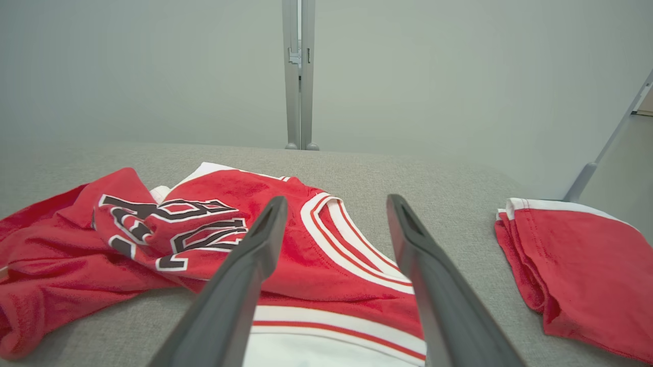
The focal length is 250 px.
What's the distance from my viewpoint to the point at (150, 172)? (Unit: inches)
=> The point at (150, 172) sits about 14.2 in away.
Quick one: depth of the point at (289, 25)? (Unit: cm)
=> Somewhere near 61.5 cm.
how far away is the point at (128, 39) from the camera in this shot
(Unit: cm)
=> Depth: 62.3 cm.
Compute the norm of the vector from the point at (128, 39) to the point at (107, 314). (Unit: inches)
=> Somewhere around 28.5 in.
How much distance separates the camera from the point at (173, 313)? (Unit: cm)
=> About 19.0 cm.
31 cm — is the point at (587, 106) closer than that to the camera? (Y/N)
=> N
